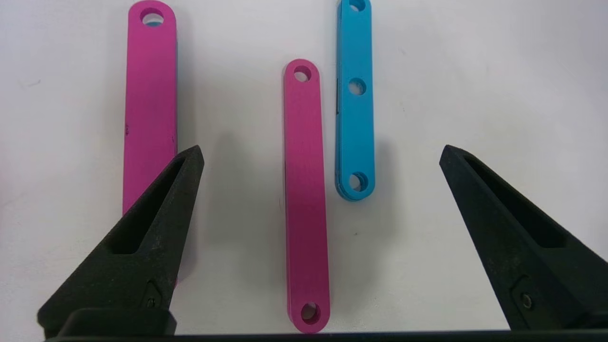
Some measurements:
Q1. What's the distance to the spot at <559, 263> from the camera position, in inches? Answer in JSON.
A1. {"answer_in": 2.7}

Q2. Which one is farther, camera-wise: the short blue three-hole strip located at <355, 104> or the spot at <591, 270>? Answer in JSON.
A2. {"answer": "short blue three-hole strip located at <355, 104>"}

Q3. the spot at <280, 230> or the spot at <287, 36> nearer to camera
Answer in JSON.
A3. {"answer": "spot at <280, 230>"}

